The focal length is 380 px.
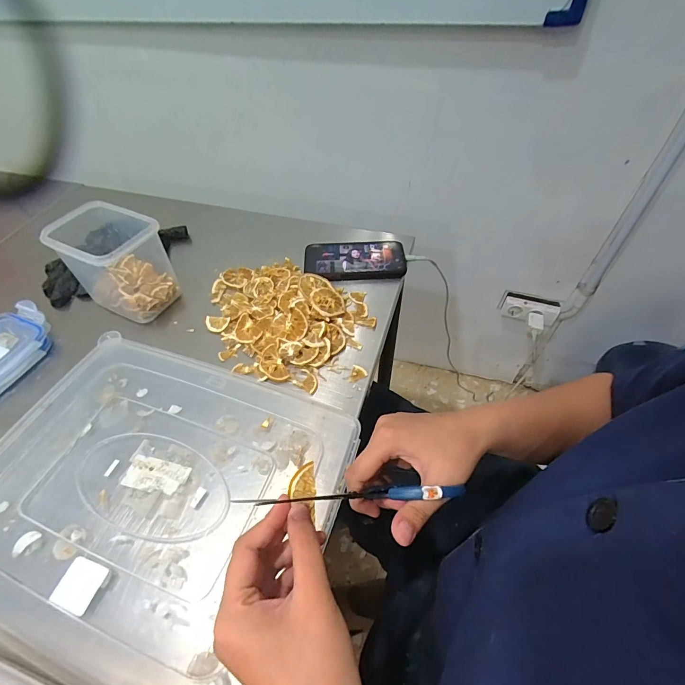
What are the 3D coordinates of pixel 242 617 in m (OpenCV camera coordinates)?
(-0.057, 0.157, 0.212)

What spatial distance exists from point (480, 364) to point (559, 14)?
89.3cm

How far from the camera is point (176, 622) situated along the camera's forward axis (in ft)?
0.975

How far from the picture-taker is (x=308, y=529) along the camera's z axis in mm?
249

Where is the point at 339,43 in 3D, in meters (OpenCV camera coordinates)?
(-0.006, -0.564, 0.723)

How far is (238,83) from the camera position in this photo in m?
0.953

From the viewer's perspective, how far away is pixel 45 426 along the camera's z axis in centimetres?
40.8

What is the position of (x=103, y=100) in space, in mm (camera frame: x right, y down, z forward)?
(-705, -712, 1113)

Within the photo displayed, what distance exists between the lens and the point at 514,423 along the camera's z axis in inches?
12.95

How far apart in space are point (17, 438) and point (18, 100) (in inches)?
49.26

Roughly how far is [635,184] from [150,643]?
105.7 centimetres

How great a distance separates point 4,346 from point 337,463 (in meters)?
0.449

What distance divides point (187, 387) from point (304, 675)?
311 millimetres

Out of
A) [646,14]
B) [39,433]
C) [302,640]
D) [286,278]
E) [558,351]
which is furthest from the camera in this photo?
[558,351]

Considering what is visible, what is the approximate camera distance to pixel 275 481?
371mm

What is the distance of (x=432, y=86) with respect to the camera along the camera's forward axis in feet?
2.570

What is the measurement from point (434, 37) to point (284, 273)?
50.5 centimetres

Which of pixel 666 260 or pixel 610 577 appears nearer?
pixel 610 577

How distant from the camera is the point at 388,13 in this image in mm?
616

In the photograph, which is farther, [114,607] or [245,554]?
[114,607]

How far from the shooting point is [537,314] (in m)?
1.005

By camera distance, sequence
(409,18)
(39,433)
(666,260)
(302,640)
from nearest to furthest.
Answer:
(302,640) → (39,433) → (409,18) → (666,260)

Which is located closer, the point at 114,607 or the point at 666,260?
the point at 114,607
